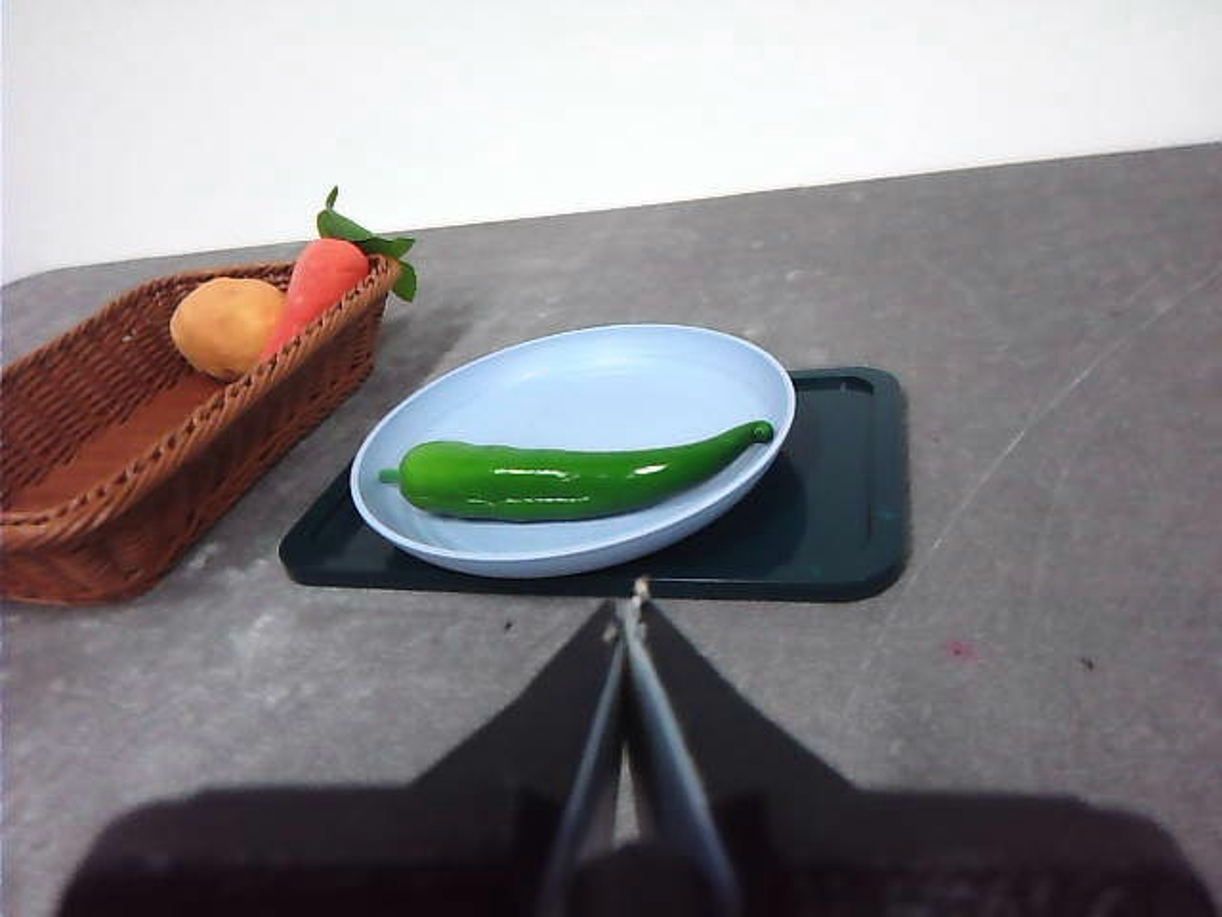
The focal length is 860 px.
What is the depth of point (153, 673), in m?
0.337
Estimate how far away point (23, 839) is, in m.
0.277
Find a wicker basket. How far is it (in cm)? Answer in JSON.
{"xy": [104, 415], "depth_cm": 51.6}
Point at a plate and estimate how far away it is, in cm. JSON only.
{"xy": [613, 386], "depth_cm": 44.9}
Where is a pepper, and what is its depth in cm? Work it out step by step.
Location: (443, 476)
Endpoints: (400, 487), (724, 466)
Span in the image = √((724 - 400)² + (487 - 466)²) = 325 px
Actual span ≈ 13.7 cm
Depth = focal length × actual span / span in the image = 860 × 13.7 / 325 = 36.3 cm
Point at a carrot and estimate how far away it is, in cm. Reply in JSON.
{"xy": [333, 266], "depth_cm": 50.5}
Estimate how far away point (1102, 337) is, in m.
0.427
